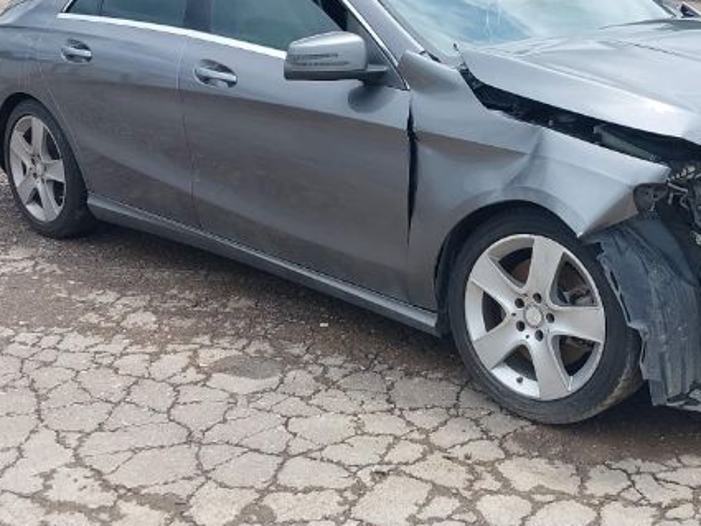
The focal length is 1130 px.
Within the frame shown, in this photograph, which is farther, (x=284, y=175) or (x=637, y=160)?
(x=284, y=175)

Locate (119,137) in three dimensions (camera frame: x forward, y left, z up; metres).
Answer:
(4.97, 1.00, 0.55)

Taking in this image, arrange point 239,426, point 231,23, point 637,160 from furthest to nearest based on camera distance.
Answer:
point 231,23 → point 239,426 → point 637,160

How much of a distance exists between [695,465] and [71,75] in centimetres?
324

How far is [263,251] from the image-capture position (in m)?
4.47

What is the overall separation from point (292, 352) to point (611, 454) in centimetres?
134

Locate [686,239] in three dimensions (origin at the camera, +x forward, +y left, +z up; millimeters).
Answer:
(3374, -1019, 68)

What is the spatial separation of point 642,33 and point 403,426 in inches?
66.2

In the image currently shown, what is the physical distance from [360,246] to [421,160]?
17.7 inches

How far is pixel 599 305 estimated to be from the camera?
336 cm

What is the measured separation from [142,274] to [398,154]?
1.85 metres

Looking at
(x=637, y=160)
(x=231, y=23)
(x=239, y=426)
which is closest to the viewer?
(x=637, y=160)

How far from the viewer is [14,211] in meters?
6.22

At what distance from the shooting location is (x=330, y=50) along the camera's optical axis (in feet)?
12.3

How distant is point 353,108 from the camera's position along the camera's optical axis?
392 centimetres

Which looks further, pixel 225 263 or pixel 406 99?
pixel 225 263

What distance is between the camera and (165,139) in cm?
473

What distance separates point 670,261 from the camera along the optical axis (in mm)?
3310

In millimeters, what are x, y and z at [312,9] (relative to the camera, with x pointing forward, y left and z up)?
(4169, 141, 943)

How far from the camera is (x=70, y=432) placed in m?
3.79

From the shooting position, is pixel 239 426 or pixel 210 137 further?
pixel 210 137

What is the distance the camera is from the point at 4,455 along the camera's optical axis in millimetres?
3662

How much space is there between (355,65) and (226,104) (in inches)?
32.3
